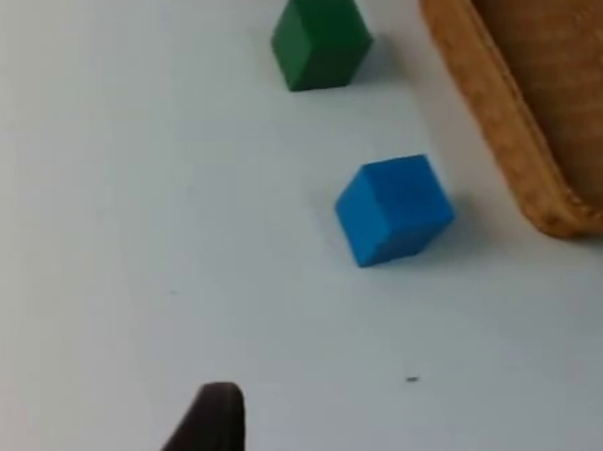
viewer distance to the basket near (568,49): 72.1 cm
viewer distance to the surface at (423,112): 64.0 cm
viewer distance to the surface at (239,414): 10.4 cm
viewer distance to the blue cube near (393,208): 51.8 cm
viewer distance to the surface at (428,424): 50.8 cm
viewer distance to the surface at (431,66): 67.0 cm
